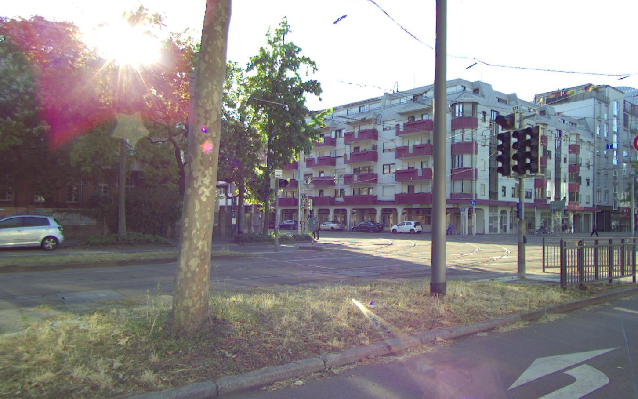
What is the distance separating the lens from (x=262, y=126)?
2774 centimetres

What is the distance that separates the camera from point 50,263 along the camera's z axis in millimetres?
11565

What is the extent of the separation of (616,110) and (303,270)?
297ft

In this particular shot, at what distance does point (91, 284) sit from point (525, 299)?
8451 millimetres

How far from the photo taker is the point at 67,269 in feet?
37.2

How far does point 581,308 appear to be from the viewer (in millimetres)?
7351

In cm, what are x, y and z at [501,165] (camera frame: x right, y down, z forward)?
(456, -81, 1131)

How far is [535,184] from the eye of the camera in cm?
6339

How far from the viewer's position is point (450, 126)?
51657 mm

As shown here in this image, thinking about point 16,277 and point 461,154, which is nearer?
point 16,277

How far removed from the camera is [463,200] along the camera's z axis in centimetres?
5064

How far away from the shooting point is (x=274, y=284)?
8565 mm

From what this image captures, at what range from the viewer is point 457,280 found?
9246mm

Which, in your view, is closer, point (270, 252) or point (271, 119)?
point (270, 252)

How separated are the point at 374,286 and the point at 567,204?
67834 millimetres

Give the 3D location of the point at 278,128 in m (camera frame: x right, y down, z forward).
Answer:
(-2.64, -4.41, 27.99)

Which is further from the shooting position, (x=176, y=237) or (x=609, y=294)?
(x=609, y=294)

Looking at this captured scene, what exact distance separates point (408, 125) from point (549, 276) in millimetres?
44701

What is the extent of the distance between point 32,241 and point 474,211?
155 feet

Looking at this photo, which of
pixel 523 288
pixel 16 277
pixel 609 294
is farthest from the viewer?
pixel 16 277

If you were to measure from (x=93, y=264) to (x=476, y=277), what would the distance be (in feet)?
34.5

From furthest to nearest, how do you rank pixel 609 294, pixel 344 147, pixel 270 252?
pixel 344 147 > pixel 270 252 > pixel 609 294

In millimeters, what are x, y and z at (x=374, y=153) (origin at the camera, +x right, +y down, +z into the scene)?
(7172, -5840, 58213)
